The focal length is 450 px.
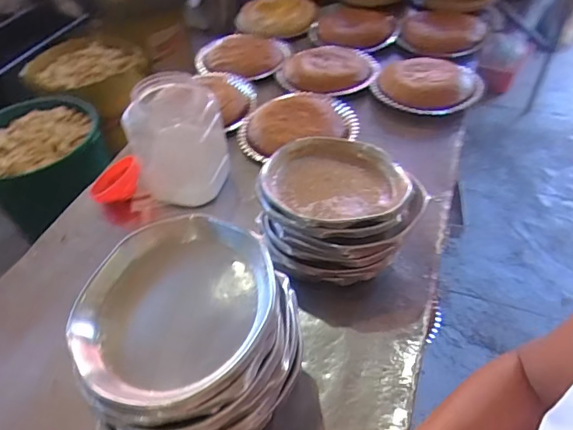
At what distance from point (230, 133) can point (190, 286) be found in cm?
47.9

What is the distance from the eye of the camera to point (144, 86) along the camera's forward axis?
0.703 m

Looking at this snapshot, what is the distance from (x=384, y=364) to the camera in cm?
54.2

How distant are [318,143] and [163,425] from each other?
0.447 m

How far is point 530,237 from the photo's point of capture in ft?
5.703

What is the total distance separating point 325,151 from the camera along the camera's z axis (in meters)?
0.698

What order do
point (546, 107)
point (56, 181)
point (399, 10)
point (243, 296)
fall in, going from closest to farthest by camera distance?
point (243, 296)
point (399, 10)
point (56, 181)
point (546, 107)

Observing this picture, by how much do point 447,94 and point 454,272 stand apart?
3.082 feet

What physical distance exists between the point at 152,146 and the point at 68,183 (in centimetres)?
93.8

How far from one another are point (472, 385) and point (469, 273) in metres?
1.342

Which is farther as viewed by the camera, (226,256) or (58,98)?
(58,98)

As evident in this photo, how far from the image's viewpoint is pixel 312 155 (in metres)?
0.686

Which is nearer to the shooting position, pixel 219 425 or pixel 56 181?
pixel 219 425

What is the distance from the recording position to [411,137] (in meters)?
0.854

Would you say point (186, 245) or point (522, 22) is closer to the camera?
point (186, 245)

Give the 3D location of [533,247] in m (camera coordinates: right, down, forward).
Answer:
(0.937, 0.122, 1.709)

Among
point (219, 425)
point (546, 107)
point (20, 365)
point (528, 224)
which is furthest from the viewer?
point (546, 107)

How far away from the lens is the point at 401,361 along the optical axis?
1.781 feet

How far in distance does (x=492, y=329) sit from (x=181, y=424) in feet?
4.412

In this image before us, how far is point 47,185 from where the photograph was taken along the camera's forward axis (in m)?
1.432

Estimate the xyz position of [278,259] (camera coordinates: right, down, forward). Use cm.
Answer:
(-1.1, 5.8, 59.7)

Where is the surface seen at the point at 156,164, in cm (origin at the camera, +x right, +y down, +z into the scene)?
(-20.0, -7.8, 69.6)

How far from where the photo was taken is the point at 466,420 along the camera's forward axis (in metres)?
0.368
